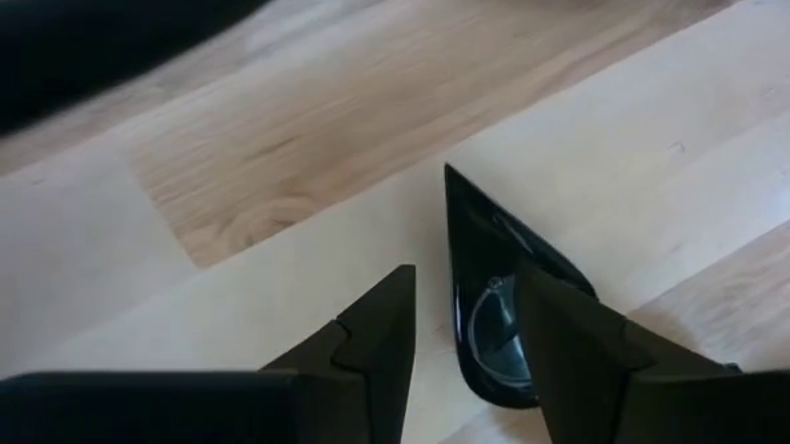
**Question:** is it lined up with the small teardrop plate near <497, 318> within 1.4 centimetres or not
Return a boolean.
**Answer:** False

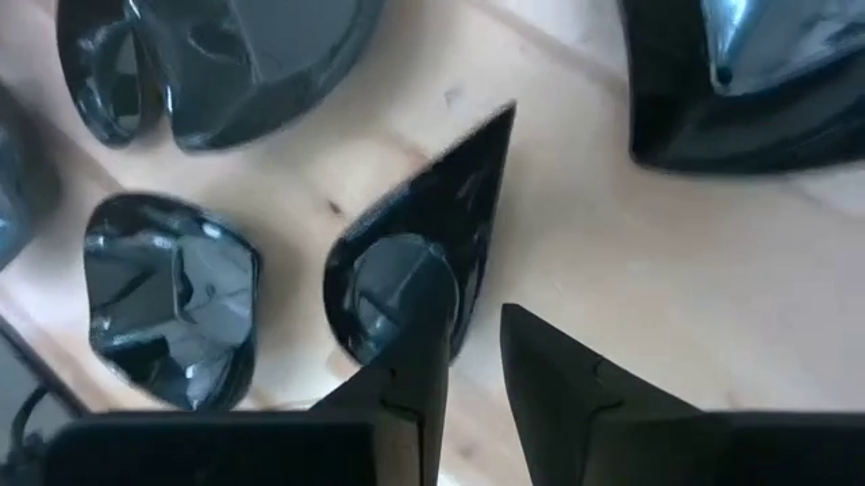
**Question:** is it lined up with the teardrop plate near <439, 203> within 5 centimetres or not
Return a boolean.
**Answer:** True

